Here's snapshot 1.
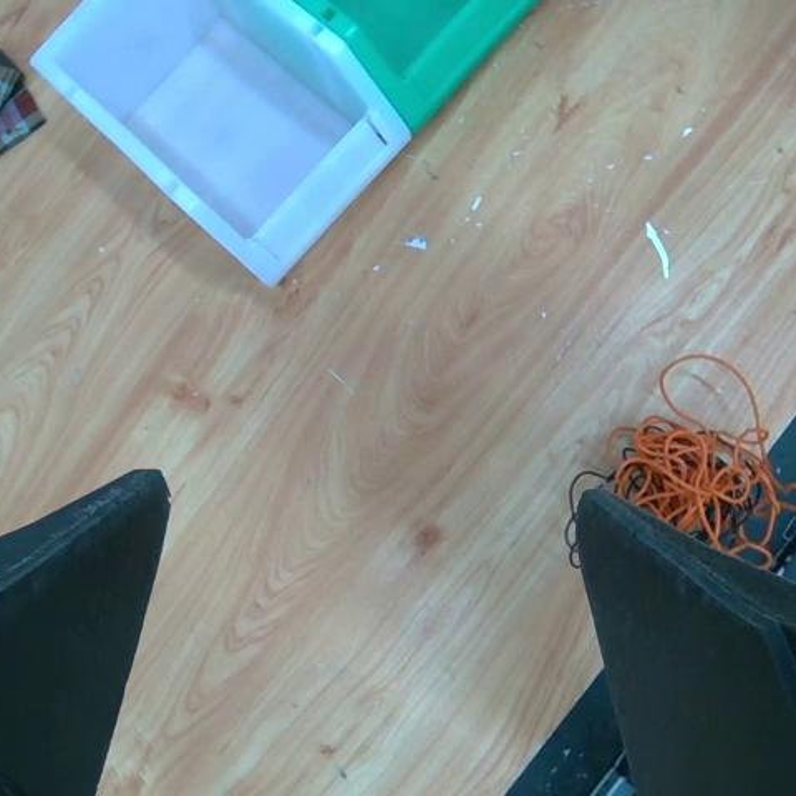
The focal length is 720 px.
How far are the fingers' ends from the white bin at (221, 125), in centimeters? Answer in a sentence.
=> The separation between the fingertips and the white bin at (221, 125) measures 37.9 cm.
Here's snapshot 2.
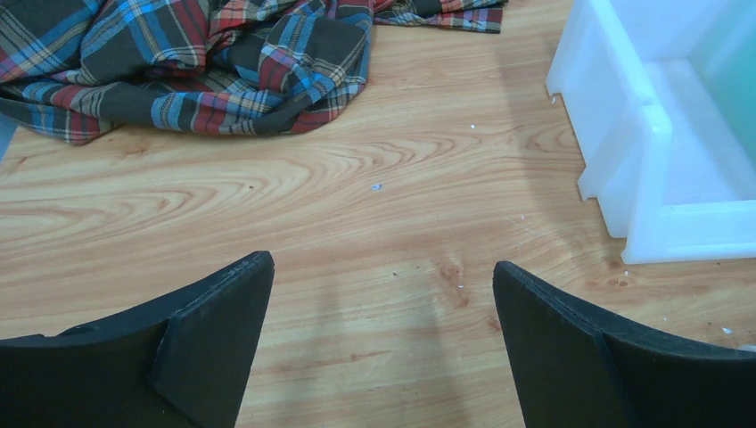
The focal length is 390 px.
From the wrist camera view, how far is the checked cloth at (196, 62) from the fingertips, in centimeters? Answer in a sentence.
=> From the fingertips, the distance to the checked cloth at (196, 62) comes to 22.3 cm.
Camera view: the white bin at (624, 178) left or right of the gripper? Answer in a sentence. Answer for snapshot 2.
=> The white bin at (624, 178) is positioned to the gripper's right.
